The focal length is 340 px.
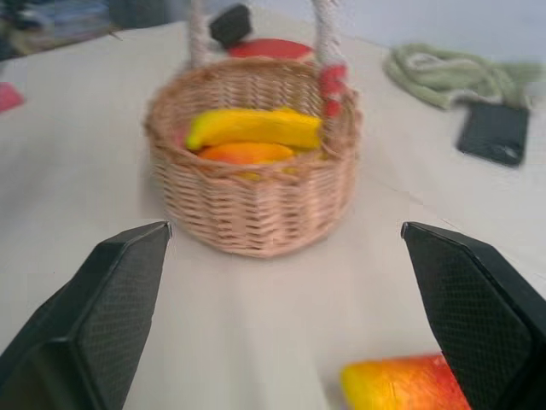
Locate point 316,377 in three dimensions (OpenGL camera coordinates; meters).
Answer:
(0.033, -0.118, -0.223)

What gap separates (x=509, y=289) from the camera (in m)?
0.062

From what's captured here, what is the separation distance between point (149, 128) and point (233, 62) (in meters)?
0.129

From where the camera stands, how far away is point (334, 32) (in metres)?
0.228

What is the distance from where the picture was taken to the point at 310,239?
0.305 metres

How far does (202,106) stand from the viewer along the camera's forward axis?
382mm

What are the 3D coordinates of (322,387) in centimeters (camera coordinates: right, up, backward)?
(3.7, -12.1, -21.7)

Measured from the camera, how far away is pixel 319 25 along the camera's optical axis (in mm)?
229

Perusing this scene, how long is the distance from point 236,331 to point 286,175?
0.400 feet

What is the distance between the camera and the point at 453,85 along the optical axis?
0.512m

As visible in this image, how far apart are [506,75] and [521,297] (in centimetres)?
59.2

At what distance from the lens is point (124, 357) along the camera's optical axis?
0.226ft

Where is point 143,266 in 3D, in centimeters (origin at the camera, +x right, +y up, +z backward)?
(-3.0, -1.6, -8.1)

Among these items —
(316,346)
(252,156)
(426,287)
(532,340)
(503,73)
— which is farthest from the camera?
(503,73)

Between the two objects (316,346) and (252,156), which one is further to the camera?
(252,156)

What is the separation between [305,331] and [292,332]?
0.010m

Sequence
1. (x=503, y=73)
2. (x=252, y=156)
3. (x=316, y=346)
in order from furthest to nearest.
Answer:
(x=503, y=73), (x=252, y=156), (x=316, y=346)

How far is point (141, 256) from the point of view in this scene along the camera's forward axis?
80 mm

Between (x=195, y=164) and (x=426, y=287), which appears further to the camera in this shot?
(x=195, y=164)

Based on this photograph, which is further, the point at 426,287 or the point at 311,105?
the point at 311,105

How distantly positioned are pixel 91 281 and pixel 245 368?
0.644 feet

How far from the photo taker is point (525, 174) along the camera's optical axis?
0.382 metres

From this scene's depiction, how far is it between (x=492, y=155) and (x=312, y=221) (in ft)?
0.896
